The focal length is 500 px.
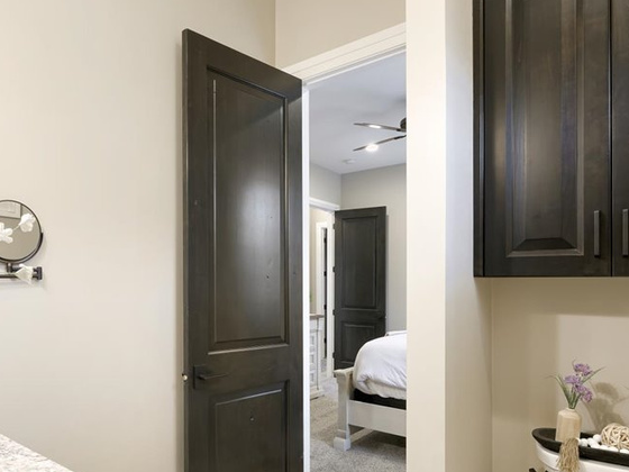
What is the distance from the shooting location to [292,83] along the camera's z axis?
105 inches

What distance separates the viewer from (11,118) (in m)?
1.58

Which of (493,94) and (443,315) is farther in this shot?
(493,94)

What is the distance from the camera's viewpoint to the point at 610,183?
1.73m

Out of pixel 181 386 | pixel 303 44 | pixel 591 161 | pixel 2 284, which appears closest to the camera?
pixel 2 284

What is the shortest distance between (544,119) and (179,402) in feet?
5.77

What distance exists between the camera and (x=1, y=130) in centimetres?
155

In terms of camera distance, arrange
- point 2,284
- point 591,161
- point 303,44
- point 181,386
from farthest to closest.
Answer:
point 303,44 > point 181,386 > point 591,161 > point 2,284

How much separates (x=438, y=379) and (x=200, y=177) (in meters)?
1.23

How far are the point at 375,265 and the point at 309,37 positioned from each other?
4.22 metres

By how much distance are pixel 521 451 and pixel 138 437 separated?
5.08 ft

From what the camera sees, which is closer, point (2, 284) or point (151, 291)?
point (2, 284)

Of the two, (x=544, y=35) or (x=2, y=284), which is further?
(x=544, y=35)

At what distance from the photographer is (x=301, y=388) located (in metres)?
2.57

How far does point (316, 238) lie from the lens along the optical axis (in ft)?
23.3

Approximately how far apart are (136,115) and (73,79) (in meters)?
0.28

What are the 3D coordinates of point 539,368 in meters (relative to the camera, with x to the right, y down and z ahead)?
(0.87, 0.53, 2.08)

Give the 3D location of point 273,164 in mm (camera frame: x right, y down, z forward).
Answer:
(-222, -344, 2516)

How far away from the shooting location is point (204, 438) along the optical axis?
2041mm

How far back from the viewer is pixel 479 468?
1934mm

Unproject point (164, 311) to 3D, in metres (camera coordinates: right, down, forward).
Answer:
(-0.65, 0.33, 2.04)

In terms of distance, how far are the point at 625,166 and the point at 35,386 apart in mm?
2029

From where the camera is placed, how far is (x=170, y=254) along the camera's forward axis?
2086 mm
